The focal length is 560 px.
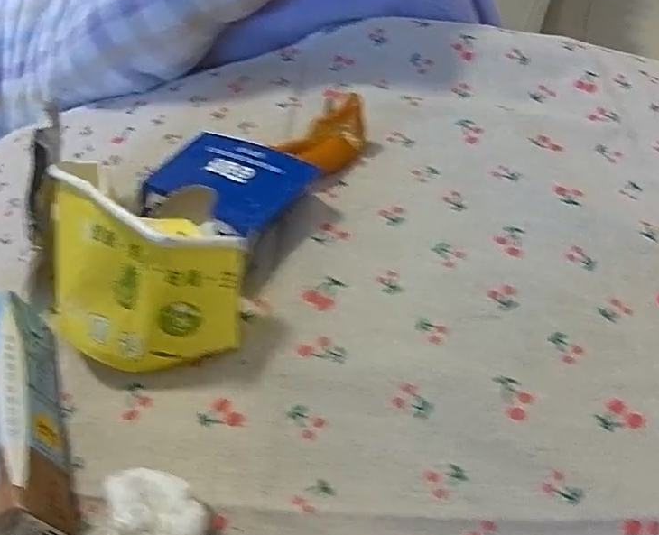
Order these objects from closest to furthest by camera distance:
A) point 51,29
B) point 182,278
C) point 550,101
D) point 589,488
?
point 589,488
point 182,278
point 550,101
point 51,29

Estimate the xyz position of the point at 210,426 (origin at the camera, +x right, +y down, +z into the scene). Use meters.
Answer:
(-0.045, 0.059, 0.202)

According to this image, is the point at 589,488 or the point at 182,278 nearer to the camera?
the point at 589,488

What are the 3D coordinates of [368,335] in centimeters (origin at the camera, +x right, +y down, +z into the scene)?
(1.5, 2.6, 21.8)

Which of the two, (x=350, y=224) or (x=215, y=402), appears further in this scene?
(x=350, y=224)

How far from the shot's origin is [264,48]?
382mm

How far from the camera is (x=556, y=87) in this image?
305 millimetres

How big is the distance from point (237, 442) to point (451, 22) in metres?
0.30

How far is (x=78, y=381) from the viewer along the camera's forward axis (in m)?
0.23

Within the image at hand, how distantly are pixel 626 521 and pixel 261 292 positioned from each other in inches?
6.74

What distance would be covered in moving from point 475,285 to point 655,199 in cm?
11.2

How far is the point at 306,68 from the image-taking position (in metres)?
0.36

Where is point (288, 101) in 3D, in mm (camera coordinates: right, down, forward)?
(-24, -105, 337)

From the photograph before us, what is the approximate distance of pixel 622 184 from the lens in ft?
0.83

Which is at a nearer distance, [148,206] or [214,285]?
[214,285]

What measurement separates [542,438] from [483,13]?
29.9 centimetres

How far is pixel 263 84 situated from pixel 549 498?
0.987ft

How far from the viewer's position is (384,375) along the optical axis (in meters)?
0.20

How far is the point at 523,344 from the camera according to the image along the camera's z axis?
0.671 feet

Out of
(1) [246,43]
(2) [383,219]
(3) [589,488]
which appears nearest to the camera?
(3) [589,488]

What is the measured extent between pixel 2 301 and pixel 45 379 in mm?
45

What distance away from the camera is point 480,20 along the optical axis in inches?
14.04

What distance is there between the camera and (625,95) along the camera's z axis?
11.60 inches
